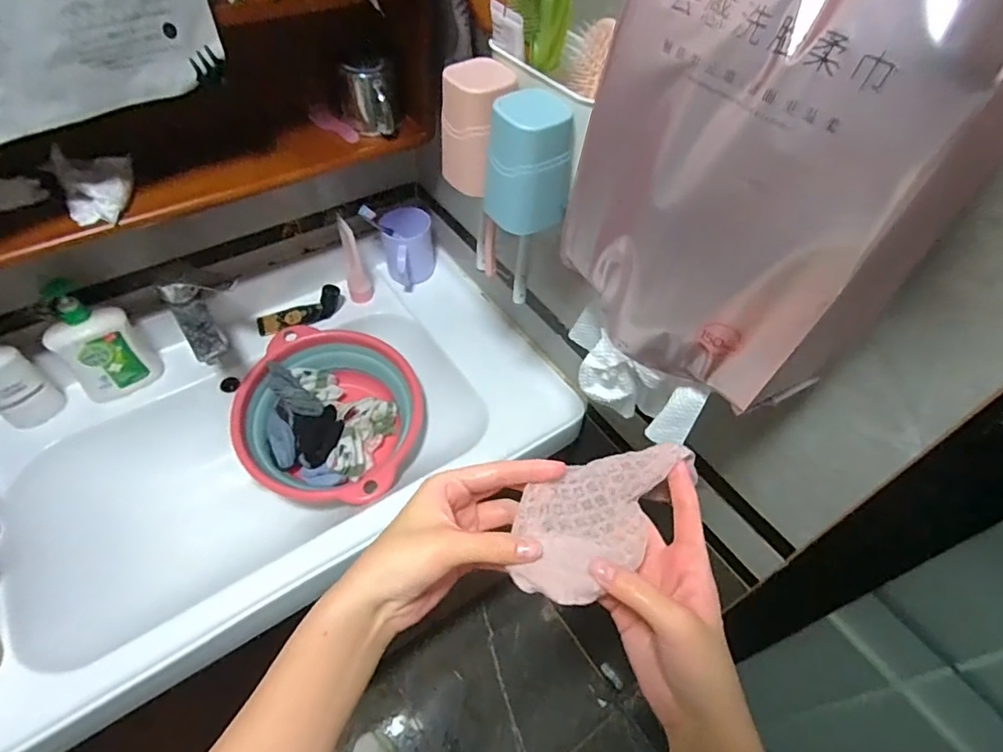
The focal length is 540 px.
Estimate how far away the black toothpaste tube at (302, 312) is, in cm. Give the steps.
Opposite edges: (259, 334), (341, 294)
Real size ≈ 15.0 cm
Size in the image = √((341 − 259)² + (334 − 294)²) = 91 px
Distance from the camera = focal length × real size ÷ size in the image = 540 × 15.0 ÷ 91 = 89.0 cm
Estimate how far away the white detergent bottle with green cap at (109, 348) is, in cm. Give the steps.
Opposite edges: (45, 284), (138, 389)
Real size ≈ 19.3 cm
Size in the image = √((138 − 45)² + (389 − 284)²) = 140 px
Distance from the camera = focal length × real size ÷ size in the image = 540 × 19.3 ÷ 140 = 74.4 cm
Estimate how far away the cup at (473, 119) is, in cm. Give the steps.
Opposite edges: (489, 57), (450, 184)
Real size ≈ 11.9 cm
Size in the image = √((489 − 450)² + (184 − 57)²) = 133 px
Distance from the camera = focal length × real size ÷ size in the image = 540 × 11.9 ÷ 133 = 48.3 cm
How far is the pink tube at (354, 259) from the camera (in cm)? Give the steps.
Opposite edges: (340, 215), (358, 304)
Real size ≈ 14.7 cm
Size in the image = √((358 − 340)² + (304 − 215)²) = 91 px
Distance from the camera = focal length × real size ÷ size in the image = 540 × 14.7 ÷ 91 = 87.2 cm
